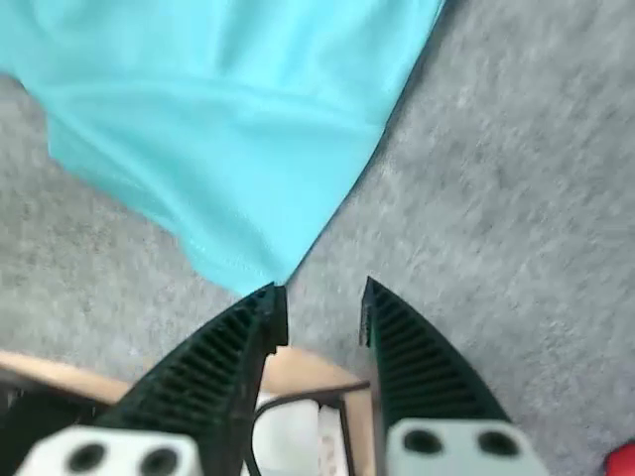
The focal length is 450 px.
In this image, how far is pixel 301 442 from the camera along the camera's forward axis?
9.41 inches

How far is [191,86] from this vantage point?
0.191m

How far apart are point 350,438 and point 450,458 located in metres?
0.198

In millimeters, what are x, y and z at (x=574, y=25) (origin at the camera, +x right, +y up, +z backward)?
(102, 81, -176)

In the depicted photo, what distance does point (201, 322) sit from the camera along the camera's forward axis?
234mm

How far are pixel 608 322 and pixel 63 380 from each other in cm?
28.8

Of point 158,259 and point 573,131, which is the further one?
point 158,259

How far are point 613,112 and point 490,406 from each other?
0.160 metres

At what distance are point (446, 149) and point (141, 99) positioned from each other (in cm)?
13.4

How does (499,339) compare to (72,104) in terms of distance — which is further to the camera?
(499,339)

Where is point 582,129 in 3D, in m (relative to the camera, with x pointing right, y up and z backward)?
(0.114, 0.043, -0.190)

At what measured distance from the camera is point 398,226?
21.0 cm

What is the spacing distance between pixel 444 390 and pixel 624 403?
0.216 metres

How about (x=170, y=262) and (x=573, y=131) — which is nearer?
(x=573, y=131)

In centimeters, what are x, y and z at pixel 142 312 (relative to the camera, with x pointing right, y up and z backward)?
(-8.8, -4.2, -23.3)

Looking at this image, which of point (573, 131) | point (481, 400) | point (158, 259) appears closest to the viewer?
point (481, 400)

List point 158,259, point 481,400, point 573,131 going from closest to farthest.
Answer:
point 481,400, point 573,131, point 158,259

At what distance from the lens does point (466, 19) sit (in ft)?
0.580

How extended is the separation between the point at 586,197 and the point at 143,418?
0.656 feet

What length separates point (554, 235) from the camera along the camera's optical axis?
0.208 meters

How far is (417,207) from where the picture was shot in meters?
0.206

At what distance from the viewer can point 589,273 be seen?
0.215 m

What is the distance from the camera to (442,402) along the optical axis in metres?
0.086
